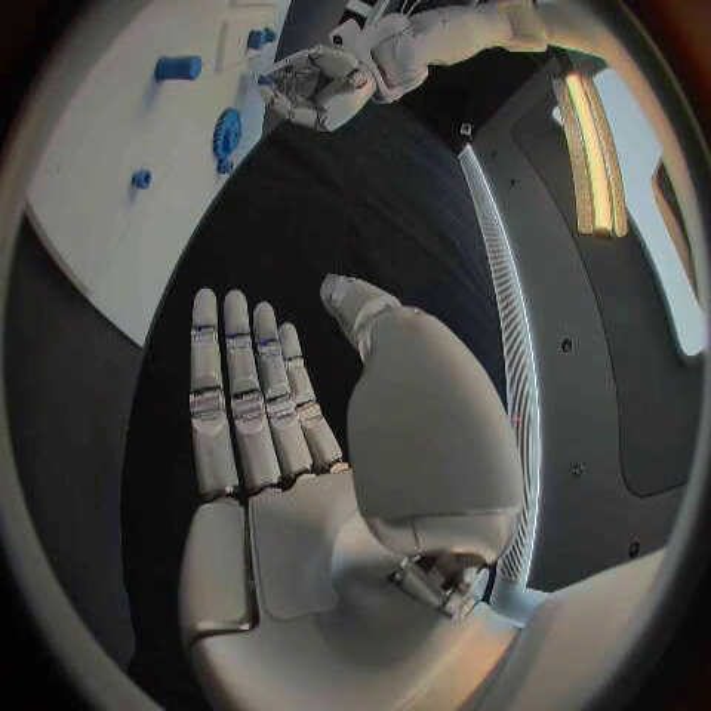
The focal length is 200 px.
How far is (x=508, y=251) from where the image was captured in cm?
143.8

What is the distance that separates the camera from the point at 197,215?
0.208 meters

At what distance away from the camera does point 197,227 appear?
21.7cm

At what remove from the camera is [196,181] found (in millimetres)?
170

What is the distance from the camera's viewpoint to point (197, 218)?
210 millimetres

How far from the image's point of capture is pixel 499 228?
1.508 metres

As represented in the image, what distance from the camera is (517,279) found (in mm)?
1364

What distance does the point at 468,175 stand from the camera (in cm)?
180.6

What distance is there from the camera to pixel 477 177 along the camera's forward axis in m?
1.694
